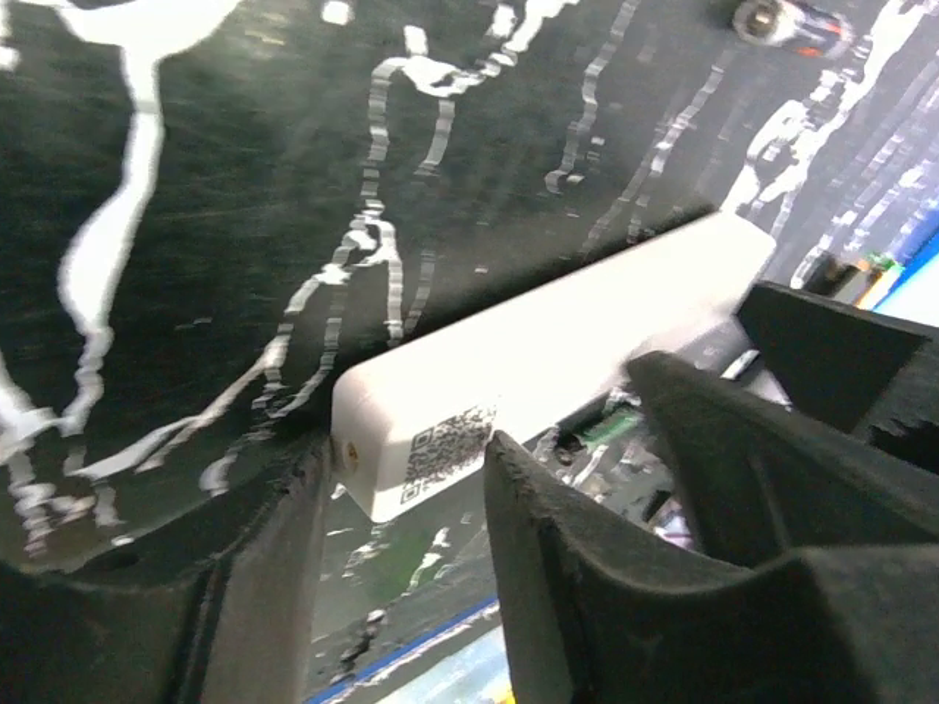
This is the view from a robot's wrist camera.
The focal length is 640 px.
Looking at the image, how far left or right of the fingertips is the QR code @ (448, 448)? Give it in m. 0.010 m to the right
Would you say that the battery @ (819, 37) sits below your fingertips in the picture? no
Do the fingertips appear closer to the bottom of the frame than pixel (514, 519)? no
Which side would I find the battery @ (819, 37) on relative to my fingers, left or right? right
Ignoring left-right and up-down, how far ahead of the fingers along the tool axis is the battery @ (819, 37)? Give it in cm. around 7.4 cm
